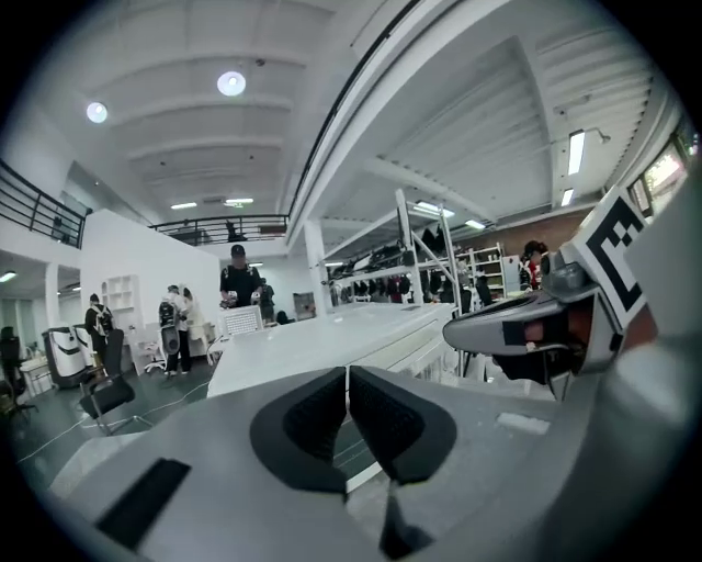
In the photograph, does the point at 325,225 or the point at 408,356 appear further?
the point at 325,225

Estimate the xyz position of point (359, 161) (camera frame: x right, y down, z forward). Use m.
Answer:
(0.097, -1.244, 1.481)

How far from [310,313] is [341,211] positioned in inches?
158.58

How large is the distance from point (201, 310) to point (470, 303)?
4773 mm

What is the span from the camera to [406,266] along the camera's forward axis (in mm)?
1128

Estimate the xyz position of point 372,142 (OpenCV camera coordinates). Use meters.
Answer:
(0.203, -1.268, 1.223)

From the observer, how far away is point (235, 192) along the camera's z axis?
202.21 inches

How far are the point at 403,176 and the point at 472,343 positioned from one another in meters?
2.426

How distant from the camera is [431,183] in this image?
2.231 meters

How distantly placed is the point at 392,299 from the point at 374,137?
187.9 centimetres

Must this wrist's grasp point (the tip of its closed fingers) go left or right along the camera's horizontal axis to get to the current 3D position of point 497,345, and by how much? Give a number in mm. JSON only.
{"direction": "right", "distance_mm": 104}

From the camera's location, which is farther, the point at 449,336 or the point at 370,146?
the point at 370,146

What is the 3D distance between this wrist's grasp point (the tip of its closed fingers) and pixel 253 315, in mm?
1579

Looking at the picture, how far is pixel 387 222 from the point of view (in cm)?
129.7

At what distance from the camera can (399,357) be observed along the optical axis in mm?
234

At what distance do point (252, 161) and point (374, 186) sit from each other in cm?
438.6

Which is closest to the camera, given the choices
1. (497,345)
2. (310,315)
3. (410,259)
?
(497,345)

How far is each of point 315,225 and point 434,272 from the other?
2.128m

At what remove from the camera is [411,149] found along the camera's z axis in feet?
5.241

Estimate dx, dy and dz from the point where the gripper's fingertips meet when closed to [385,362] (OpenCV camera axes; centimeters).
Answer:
(4.2, 5.9, 10.9)

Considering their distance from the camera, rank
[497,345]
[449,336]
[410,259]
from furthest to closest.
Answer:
[410,259] → [449,336] → [497,345]

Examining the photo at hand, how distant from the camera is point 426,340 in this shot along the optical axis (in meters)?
0.274

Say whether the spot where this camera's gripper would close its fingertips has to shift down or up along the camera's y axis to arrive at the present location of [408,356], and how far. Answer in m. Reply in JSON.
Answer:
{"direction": "down", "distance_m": 0.063}

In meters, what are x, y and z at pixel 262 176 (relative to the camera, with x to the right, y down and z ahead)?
(-2.998, -3.693, 4.769)

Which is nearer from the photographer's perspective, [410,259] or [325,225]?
[410,259]

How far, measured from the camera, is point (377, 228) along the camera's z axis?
4.826ft

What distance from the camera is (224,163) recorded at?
365.1 cm
